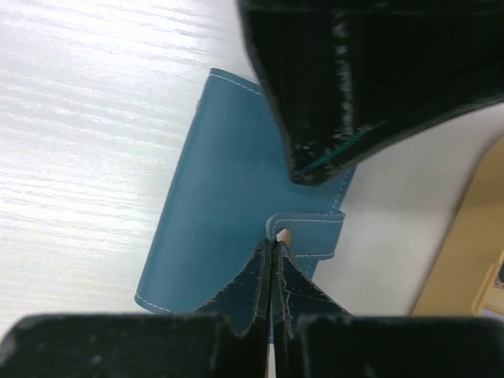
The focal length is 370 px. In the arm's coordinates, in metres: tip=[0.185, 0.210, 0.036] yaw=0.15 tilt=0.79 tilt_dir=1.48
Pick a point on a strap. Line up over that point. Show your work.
Strap: pixel (310, 232)
Going straight down, the gripper lands at: (257, 233)
Gap right in the picture ≈ 0.020 m
Gap up in the picture ≈ 0.004 m
Picture right, in the arm's axes = (cos(yaw), sin(yaw)) = (cos(0.15), sin(0.15)) = (0.989, 0.149)
Picture up, in the arm's axes = (-sin(yaw), cos(yaw)) = (-0.149, 0.989)
Move = gap right · picture right + gap up · picture up = 0.020 · (0.989, 0.149) + 0.004 · (-0.149, 0.989) = (0.019, 0.007) m
Goal = tip + move = (0.185, 0.210) + (0.019, 0.007) = (0.204, 0.217) m
Distance to move = √(0.019² + 0.007²) = 0.02025 m
Lined up to begin with (within 0.02 m)? 0.02025 ≥ 0.02, so no
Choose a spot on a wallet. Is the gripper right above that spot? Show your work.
Wallet: pixel (213, 196)
Going straight down, the gripper lands at: (257, 233)
Gap right in the picture ≈ -0.021 m
Gap up in the picture ≈ 0.020 m
Picture right, in the arm's axes = (cos(yaw), sin(yaw)) = (cos(0.15), sin(0.15)) = (0.989, 0.149)
Picture up, in the arm's axes = (-sin(yaw), cos(yaw)) = (-0.149, 0.989)
Move = gap right · picture right + gap up · picture up = -0.021 · (0.989, 0.149) + 0.020 · (-0.149, 0.989) = (-0.024, 0.017) m
Goal = tip + move = (0.185, 0.210) + (-0.024, 0.017) = (0.161, 0.227) m
Distance to move = √((-0.024)² + 0.017²) = 0.029 m
Lined up (within 0.02 m)? 0.029 ≥ 0.02, so no
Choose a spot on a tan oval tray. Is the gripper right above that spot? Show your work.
Tan oval tray: pixel (483, 230)
Going straight down, the gripper lands at: (257, 233)
Gap right in the picture ≈ 0.103 m
Gap up in the picture ≈ 0.003 m
Picture right, in the arm's axes = (cos(yaw), sin(yaw)) = (cos(0.15), sin(0.15)) = (0.989, 0.149)
Picture up, in the arm's axes = (-sin(yaw), cos(yaw)) = (-0.149, 0.989)
Move = gap right · picture right + gap up · picture up = 0.103 · (0.989, 0.149) + 0.003 · (-0.149, 0.989) = (0.101, 0.018) m
Goal = tip + move = (0.185, 0.210) + (0.101, 0.018) = (0.286, 0.228) m
Distance to move = √(0.101² + 0.018²) = 0.103 m
Lined up (within 0.02 m)? 0.103 ≥ 0.02, so no
